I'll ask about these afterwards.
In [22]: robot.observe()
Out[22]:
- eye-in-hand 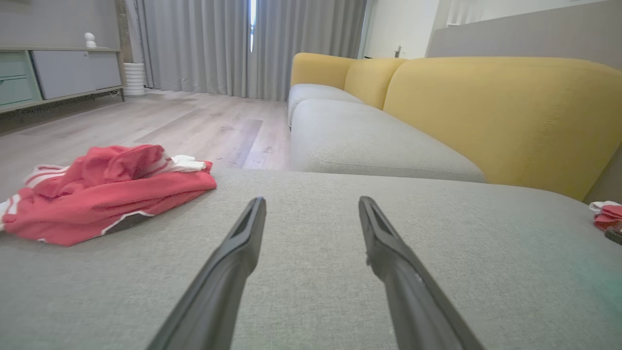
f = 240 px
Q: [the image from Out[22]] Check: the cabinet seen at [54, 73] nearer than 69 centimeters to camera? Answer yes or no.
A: no
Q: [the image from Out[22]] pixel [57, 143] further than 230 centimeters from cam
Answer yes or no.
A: no
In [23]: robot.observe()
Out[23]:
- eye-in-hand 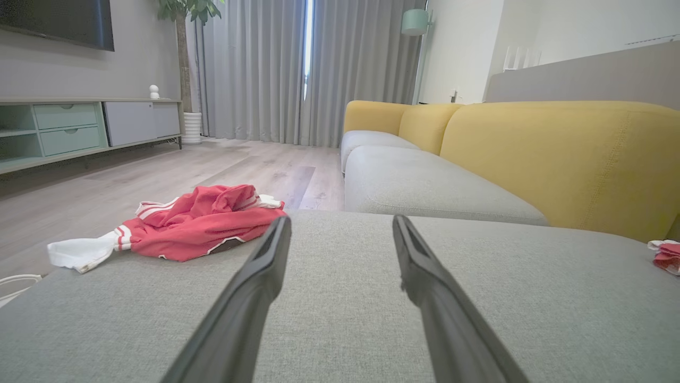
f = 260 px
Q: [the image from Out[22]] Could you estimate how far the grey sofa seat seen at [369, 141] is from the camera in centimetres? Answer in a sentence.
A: The camera is 73.6 centimeters from the grey sofa seat seen at [369, 141].
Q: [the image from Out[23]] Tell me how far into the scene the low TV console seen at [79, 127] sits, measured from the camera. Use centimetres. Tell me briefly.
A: 161.3 centimeters or so.
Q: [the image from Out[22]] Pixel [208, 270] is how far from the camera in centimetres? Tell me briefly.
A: Around 6.6 centimeters.
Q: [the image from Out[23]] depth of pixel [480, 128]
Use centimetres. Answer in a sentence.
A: It's 127.5 centimeters away.
